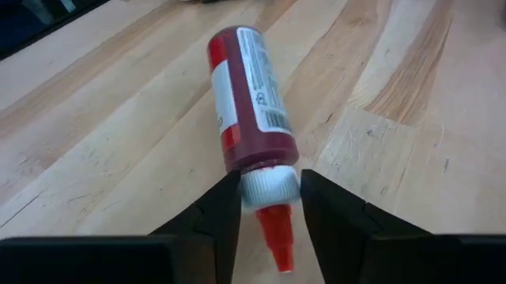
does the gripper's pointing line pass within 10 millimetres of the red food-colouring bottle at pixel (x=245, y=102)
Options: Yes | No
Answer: No
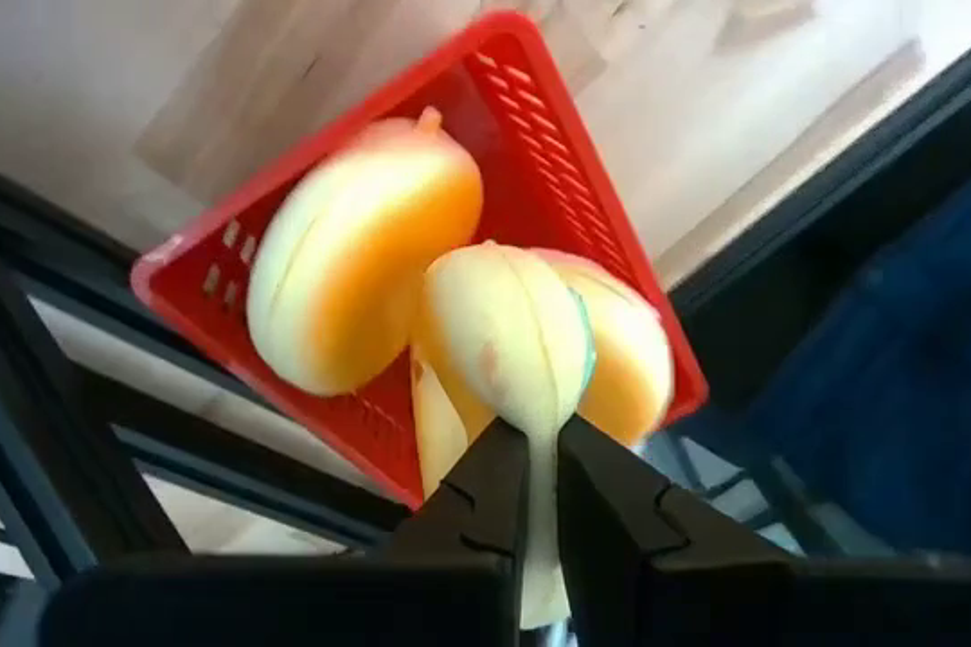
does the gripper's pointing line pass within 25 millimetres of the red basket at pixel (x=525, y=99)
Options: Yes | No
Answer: No
